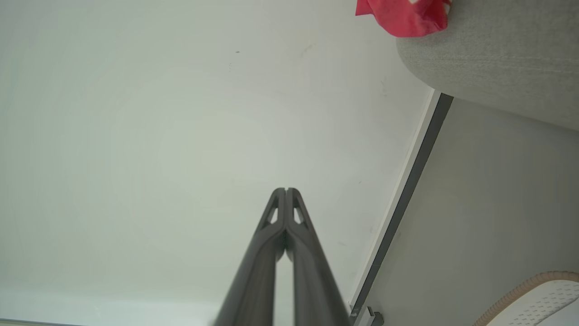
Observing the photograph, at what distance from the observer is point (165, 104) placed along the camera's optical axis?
572 mm

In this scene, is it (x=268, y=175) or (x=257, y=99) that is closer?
(x=257, y=99)

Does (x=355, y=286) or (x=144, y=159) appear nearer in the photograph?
(x=144, y=159)

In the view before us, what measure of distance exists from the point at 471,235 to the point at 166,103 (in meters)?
0.843

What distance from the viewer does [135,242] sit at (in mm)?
791

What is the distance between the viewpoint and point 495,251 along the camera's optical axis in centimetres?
46.3

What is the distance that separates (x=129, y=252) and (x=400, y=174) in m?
1.009

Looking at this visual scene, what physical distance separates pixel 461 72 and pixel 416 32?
2.54 inches

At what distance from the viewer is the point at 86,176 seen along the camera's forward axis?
2.146 feet

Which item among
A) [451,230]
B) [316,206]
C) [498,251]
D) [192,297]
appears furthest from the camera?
[192,297]

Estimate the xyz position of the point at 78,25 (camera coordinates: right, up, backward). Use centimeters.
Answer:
(-48.1, 35.9, -47.3)

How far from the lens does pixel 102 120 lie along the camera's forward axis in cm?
58.1

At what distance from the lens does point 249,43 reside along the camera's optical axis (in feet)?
1.686

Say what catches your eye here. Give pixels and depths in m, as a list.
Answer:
- seat [497, 59]: 0.172 m
- clothing [403, 16]: 0.213 m

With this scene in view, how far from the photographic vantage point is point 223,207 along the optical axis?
73.7 cm

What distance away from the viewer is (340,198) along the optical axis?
2.428 feet

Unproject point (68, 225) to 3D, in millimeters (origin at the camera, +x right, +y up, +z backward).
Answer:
(-760, -152, -734)

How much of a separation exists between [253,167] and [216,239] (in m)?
0.325
